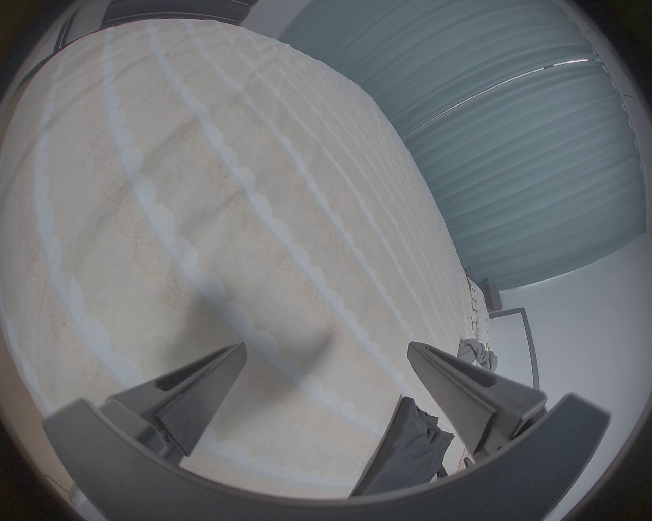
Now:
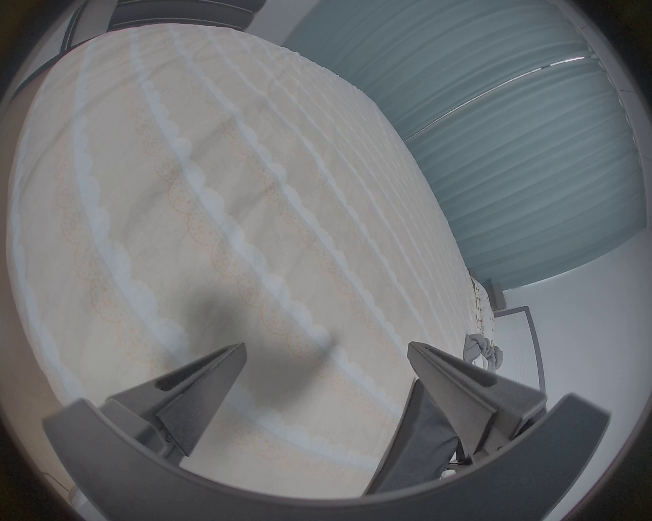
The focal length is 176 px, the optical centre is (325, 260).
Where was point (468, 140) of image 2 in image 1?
[467, 138]
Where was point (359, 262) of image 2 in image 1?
[341, 278]
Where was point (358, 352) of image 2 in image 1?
[335, 379]
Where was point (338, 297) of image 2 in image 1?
[312, 321]
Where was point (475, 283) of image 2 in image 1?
[471, 284]
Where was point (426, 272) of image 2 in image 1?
[419, 280]
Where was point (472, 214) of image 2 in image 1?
[470, 213]
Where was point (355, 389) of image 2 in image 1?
[331, 417]
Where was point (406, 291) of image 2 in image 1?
[396, 304]
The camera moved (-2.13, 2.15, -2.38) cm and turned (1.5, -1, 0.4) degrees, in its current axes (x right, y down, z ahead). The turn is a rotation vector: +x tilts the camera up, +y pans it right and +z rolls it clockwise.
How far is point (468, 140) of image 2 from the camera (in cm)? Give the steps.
Match in image 1: (467, 138)
Lens distortion: too large to triangulate
Depth by eye ≈ 91.6 cm
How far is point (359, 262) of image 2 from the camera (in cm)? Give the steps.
Match in image 1: (341, 278)
Lens distortion: small
Corrected for the turn = (341, 278) rotated by (-1.5, 1, -0.4) degrees = (344, 283)
Parallax in y = 283 - 262 = 21 px
Pixels from centre = 283 - 260 = 23 px
Depth = (focal length · move down - pixels from centre · move ahead) / parallax = (176 · 2.15 - 23 · (-2.38)) / 21 = (378.4 - (-54.74)) / 21 = 433.14 / 21 = 20.6 cm
